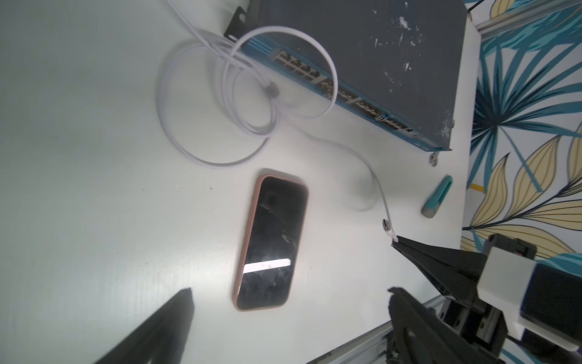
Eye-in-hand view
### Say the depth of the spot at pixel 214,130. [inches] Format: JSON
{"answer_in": 8.3}

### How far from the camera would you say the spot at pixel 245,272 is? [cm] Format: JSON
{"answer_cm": 23.0}

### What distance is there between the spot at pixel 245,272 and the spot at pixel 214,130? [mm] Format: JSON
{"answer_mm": 149}

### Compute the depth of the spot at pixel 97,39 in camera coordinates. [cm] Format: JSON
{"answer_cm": 16.0}

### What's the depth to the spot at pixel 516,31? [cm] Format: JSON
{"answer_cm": 57.5}

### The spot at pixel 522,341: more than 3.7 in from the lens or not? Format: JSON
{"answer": true}

